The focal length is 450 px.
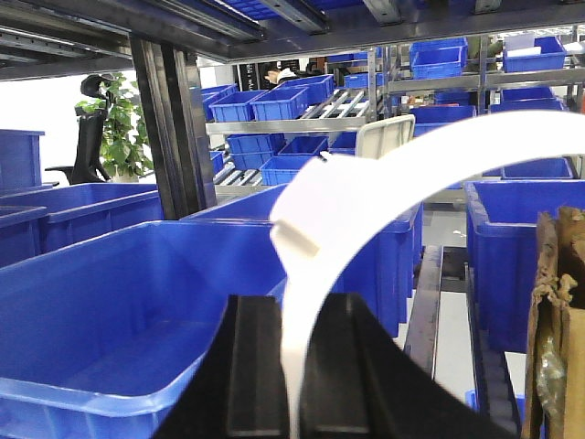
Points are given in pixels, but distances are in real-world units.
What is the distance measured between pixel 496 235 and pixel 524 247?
0.032 metres

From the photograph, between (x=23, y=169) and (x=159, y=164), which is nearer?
(x=159, y=164)

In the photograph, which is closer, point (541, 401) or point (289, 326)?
point (289, 326)

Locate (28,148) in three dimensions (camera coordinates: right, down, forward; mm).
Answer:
(-757, -172, 1325)

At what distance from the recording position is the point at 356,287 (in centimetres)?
62.6

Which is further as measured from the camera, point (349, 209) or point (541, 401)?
point (541, 401)

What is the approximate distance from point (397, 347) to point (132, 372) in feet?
1.834

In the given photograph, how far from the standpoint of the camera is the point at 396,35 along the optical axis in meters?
0.910

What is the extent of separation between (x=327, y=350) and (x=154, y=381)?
0.522m

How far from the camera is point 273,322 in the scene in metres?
0.096

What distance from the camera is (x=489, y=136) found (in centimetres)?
9.7

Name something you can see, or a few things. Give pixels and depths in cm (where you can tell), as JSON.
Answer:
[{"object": "blue bin", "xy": [120, 303], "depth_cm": 63.1}, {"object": "potted plant", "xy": [114, 128]}, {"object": "white strap", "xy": [320, 210], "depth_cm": 10.2}, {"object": "black chair", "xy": [88, 137]}]

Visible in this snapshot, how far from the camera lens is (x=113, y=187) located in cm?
135.9

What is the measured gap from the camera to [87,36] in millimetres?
836

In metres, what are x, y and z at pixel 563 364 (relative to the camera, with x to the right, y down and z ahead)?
(0.162, 0.093, 0.272)

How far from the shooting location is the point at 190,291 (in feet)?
2.265

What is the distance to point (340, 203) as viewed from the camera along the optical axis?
10.1cm

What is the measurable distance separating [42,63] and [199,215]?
714 mm
